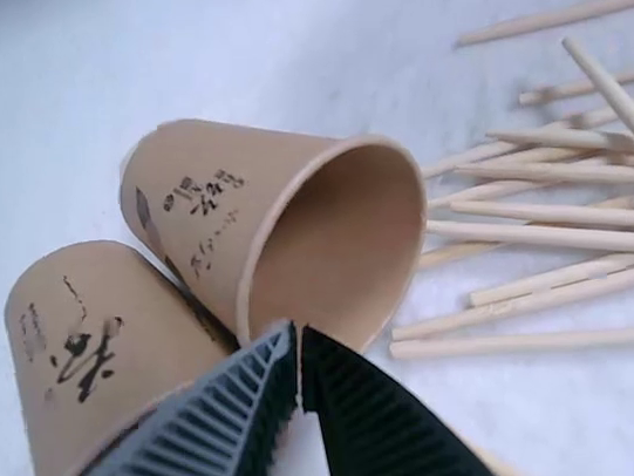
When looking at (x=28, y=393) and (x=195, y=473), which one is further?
(x=28, y=393)

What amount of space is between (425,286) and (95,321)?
0.353ft

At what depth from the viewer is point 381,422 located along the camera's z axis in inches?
3.72

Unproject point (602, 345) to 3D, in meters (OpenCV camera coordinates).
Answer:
(0.087, 0.033, 0.160)

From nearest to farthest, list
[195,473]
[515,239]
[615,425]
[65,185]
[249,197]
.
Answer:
[195,473]
[249,197]
[615,425]
[515,239]
[65,185]

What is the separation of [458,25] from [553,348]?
139 millimetres

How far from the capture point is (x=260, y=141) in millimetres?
146

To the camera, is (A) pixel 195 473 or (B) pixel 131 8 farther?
(B) pixel 131 8

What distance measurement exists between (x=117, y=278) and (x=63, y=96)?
185 mm

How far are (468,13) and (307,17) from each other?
0.078 m

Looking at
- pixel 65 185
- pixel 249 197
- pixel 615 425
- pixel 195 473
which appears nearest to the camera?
pixel 195 473

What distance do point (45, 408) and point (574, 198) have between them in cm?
17.4

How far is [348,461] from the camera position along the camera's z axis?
89mm

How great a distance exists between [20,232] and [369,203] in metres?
0.195

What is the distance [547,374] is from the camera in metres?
0.163

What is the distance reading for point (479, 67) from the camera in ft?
0.701

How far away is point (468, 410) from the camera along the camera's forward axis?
167mm

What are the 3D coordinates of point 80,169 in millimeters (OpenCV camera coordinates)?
(-122, -35, 277)

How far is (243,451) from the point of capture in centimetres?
8.8

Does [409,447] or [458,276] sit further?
[458,276]

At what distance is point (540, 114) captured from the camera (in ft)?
0.646

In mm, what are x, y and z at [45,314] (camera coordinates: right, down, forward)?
(-81, 23, 160)

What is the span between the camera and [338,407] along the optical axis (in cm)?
10.1
